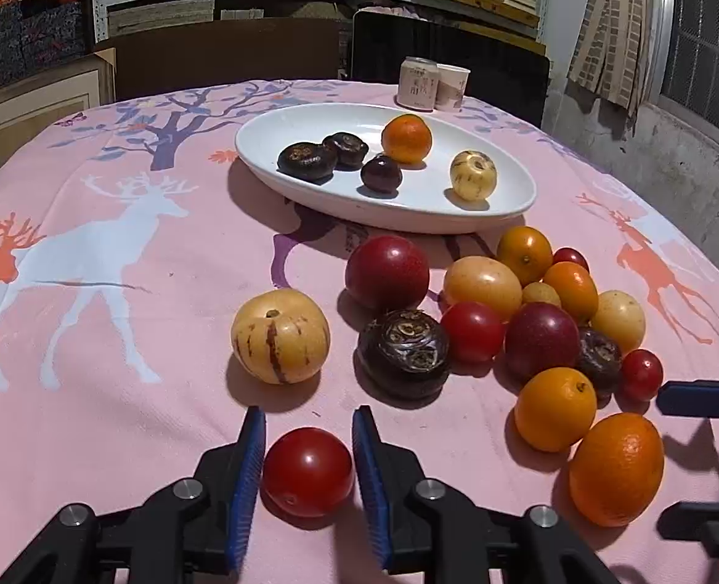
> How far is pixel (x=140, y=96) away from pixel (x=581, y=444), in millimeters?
1471 mm
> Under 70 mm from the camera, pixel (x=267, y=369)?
no
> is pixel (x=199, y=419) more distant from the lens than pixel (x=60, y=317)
no
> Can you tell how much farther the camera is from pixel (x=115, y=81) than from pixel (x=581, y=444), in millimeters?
860 mm
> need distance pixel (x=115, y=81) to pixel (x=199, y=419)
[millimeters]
1408 mm
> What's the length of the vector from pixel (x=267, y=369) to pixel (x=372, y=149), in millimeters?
289 mm
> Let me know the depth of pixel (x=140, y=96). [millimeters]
1052 mm
